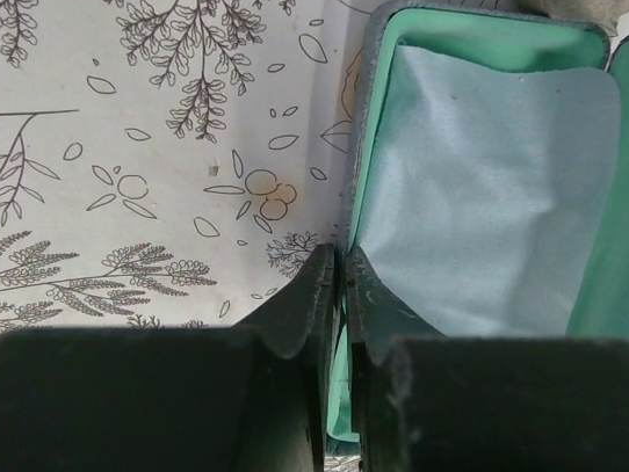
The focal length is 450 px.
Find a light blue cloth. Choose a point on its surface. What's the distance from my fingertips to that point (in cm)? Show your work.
Where the fingertips would meet: pixel (338, 256), depth: about 14.9 cm
Light blue cloth: pixel (493, 165), depth: about 13.6 cm
Forward = object depth - fingertip depth = 13.6 - 14.9 = -1.3 cm
Right of the fingertips: about 4.7 cm
Down from the fingertips: about -2.9 cm
Distance = sqrt(forward^2 + right^2 + down^2) = sqrt((-1.3)^2 + 4.7^2 + (-2.9)^2) = 5.7 cm
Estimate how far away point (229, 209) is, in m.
0.139
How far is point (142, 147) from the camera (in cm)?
12.6
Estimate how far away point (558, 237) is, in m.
0.146
